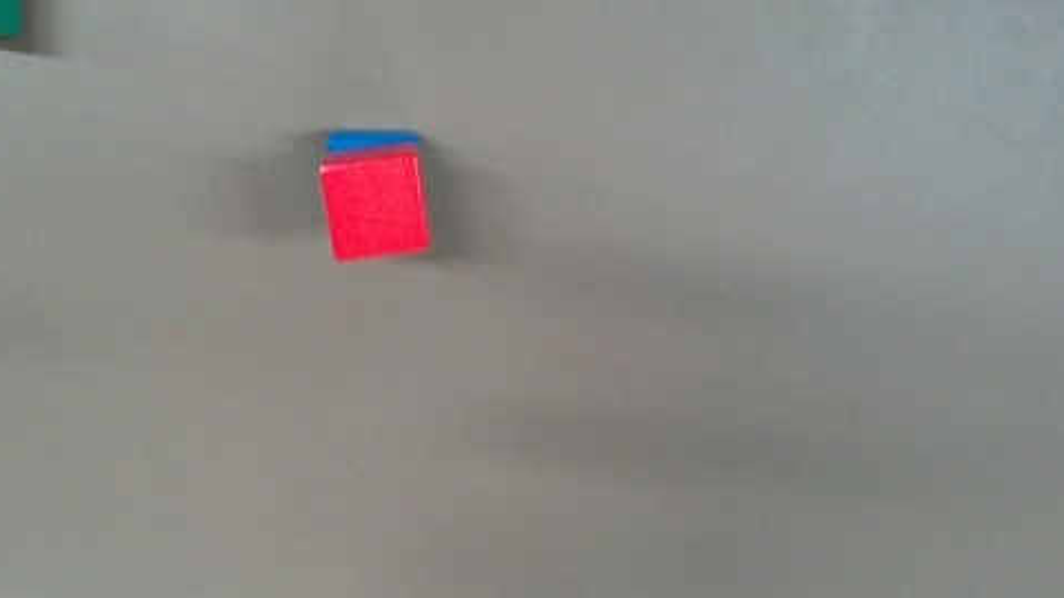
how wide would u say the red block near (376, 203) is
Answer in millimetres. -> About 47 millimetres, judging by the image.
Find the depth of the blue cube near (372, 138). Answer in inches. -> I'd estimate 18.4 inches.
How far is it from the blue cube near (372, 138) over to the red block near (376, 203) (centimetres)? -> About 5.6 centimetres, straight-line.
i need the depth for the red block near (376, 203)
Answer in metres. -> That's 0.432 metres.
